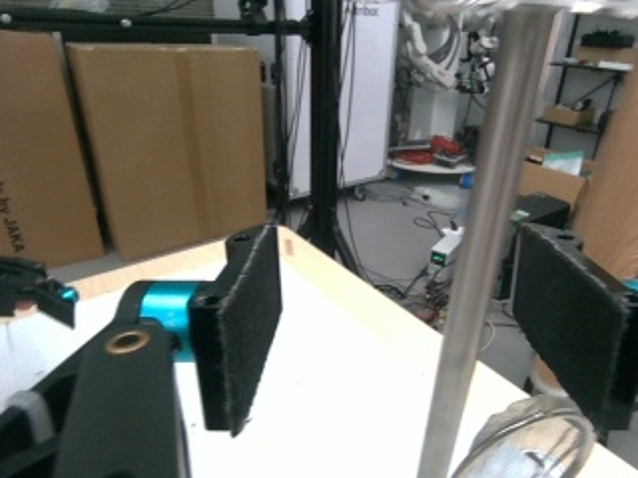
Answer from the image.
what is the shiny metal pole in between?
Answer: the metal pole is between the two black gripper pads.
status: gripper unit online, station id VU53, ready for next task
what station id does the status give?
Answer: station id VU53
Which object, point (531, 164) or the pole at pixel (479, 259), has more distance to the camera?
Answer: point (531, 164)
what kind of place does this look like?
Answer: it looks like a robotics lab or workshop with equipment and cables around.
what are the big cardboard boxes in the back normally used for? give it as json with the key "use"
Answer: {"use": "packing, shipping or storing things"}
